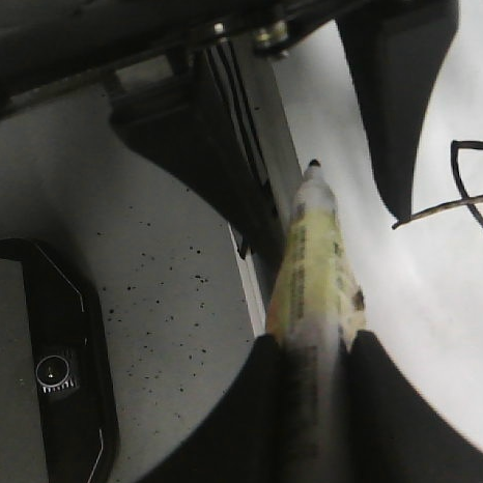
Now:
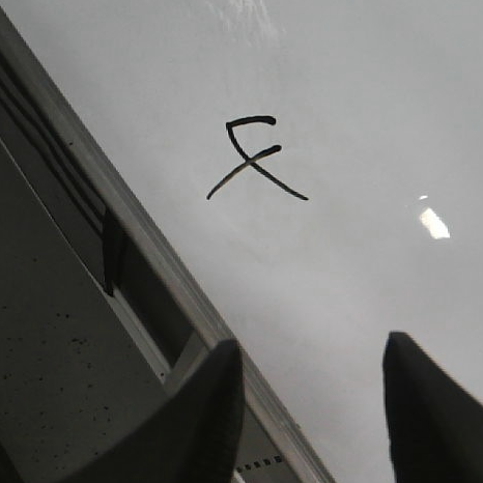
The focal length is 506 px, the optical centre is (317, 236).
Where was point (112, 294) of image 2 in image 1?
[244, 258]
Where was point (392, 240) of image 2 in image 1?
out of view
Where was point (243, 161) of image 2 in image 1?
[458, 197]
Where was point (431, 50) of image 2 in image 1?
out of view
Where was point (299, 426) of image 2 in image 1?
out of view
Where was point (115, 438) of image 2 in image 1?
[202, 383]
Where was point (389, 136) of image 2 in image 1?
out of view
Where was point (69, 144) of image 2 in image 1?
[255, 109]
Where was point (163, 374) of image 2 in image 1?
hidden
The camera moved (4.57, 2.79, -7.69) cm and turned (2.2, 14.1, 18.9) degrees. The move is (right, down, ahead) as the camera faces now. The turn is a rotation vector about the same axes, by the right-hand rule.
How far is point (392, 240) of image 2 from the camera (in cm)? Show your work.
Match in image 1: out of view, so can't triangulate
Depth by eye ~ 28.8 cm
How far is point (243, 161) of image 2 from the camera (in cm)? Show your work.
Match in image 1: (458, 197)
Lens distortion: small
Corrected for the turn = (458, 197) rotated by (-2.2, -14.1, -18.9) degrees = (316, 195)
Parallax in x = 316 - 243 = 73 px
Pixels from centre = 316 - 317 = -1 px
Depth = (focal length * move right - pixels from centre * move ahead) / parallax = (506 * 4.57 - (-1) * (-7.69)) / 73 = (2312.42 - 7.69) / 73 = 2304.73 / 73 = 31.6 cm
